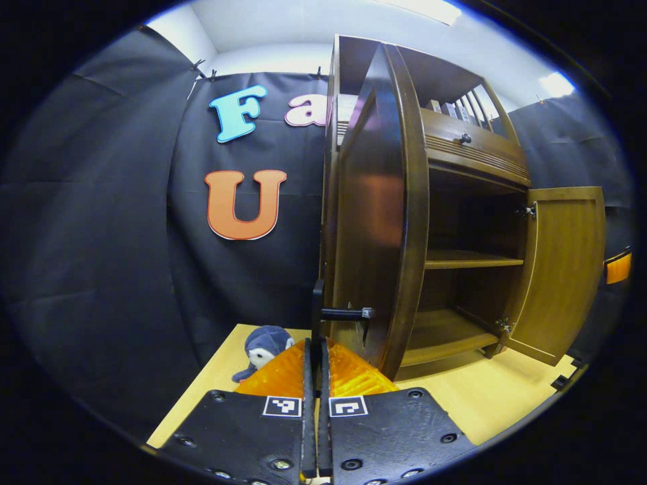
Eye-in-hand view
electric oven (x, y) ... Not found
small grey plush toy (x, y) ... [263, 347]
distant one of the cabinet at pixel [474, 151], pixel [230, 257] ... pixel [230, 257]
pixel [414, 193] distance from lens (cm) ... 13.1
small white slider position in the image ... Not found
farther from lens, the shelf at pixel [474, 259] or pixel [209, 271] ... pixel [209, 271]
